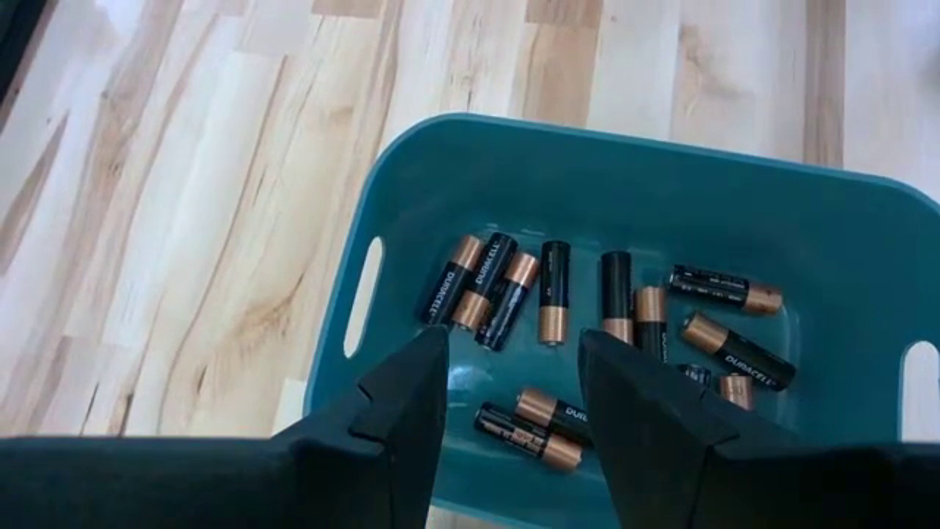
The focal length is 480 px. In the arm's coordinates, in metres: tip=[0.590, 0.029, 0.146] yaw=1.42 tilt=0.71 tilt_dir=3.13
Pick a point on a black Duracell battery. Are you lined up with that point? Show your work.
Black Duracell battery: at (458, 269)
Going straight down, the gripper lands at: (527, 398)
Error right in the picture ≈ -0.030 m
Error up in the picture ≈ 0.059 m
Picture right, in the arm's axes = (cos(yaw), sin(yaw)) = (cos(1.42), sin(1.42)) = (0.150, 0.989)
Picture up, in the arm's axes = (-sin(yaw), cos(yaw)) = (-0.989, 0.150)
Move = error right × picture right + error up × picture up = -0.030 × (0.150, 0.989) + 0.059 × (-0.989, 0.150) = (-0.063, -0.021) m
Goal = tip + move = (0.590, 0.029) + (-0.063, -0.021) = (0.527, 0.008) m
Distance to move = √((-0.063)² + (-0.021)²) = 0.066 m
Lined up (within 0.02 m)? 0.066 ≥ 0.02, so no
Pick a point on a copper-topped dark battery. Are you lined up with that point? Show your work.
Copper-topped dark battery: at (752, 360)
Going straight down, the gripper lands at: (527, 398)
Error right in the picture ≈ 0.101 m
Error up in the picture ≈ 0.015 m
Picture right, in the arm's axes = (cos(yaw), sin(yaw)) = (cos(1.42), sin(1.42)) = (0.150, 0.989)
Picture up, in the arm's axes = (-sin(yaw), cos(yaw)) = (-0.989, 0.150)
Move = error right × picture right + error up × picture up = 0.101 × (0.150, 0.989) + 0.015 × (-0.989, 0.150) = (0.000, 0.102) m
Goal = tip + move = (0.590, 0.029) + (0.000, 0.102) = (0.590, 0.131) m
Distance to move = √(0.000² + 0.102²) = 0.102 m
Lined up (within 0.02 m)? 0.102 ≥ 0.02, so no
